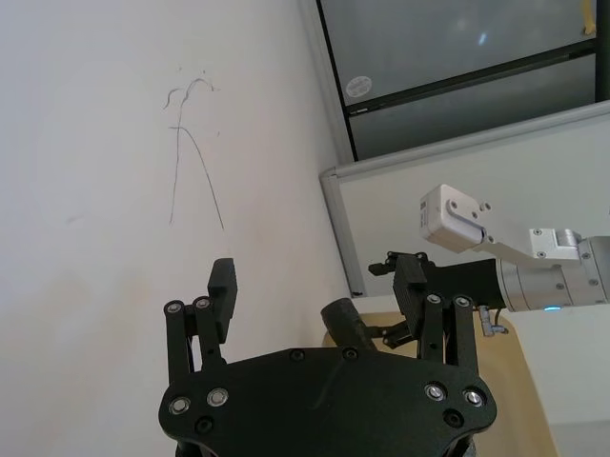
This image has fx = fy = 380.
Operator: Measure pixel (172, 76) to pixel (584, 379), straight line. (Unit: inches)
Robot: ~29.2 inches
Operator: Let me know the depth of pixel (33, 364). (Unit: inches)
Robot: Around 6.7 inches.
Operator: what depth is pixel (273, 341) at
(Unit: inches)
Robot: 17.0 inches, roughly.
